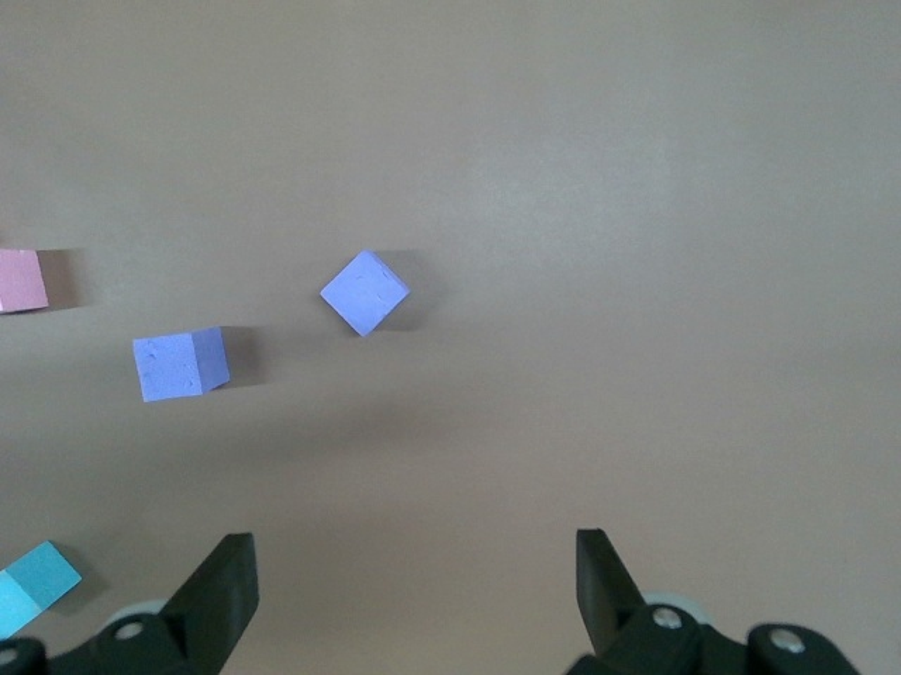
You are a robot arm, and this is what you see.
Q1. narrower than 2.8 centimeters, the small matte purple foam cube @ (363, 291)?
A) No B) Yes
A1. A) No

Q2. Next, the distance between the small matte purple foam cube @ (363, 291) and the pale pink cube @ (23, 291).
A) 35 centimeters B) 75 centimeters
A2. A) 35 centimeters

